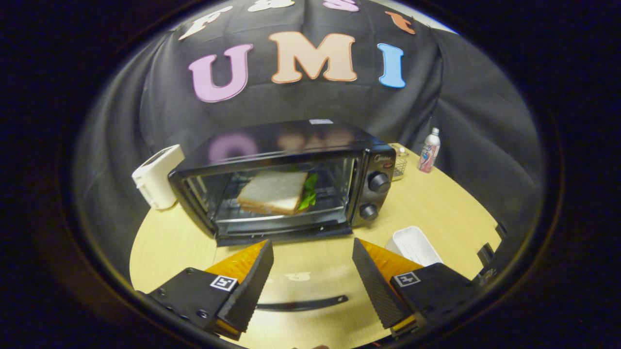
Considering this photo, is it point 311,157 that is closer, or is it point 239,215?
point 311,157

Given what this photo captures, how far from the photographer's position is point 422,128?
0.775 m

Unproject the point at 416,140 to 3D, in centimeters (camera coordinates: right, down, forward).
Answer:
(63.2, -28.7, 81.6)

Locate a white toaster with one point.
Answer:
(156,176)

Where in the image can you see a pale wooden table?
[436, 209]

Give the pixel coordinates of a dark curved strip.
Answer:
(303, 304)

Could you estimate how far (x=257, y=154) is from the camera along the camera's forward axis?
0.191 m

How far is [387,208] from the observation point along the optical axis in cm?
36.9

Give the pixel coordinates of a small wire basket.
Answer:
(400, 162)

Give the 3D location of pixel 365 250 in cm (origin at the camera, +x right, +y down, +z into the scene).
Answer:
(4.1, 6.5, 11.2)

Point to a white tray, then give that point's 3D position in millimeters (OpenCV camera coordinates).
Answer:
(414,244), at (195, 143, 243)

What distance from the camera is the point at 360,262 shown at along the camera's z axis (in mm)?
113

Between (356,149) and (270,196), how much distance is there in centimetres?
15.7

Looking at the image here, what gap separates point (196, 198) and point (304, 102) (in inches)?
23.38

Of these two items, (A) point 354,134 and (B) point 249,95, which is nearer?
(A) point 354,134

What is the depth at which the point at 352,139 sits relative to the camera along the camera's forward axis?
0.237m

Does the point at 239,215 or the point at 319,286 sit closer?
the point at 319,286

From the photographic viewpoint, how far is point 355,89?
1.914ft

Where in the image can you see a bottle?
(429,151)

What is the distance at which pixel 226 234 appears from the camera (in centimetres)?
25.4

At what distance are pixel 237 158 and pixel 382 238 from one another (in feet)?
1.018

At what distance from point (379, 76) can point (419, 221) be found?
717mm

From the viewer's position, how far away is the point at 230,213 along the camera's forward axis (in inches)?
11.18
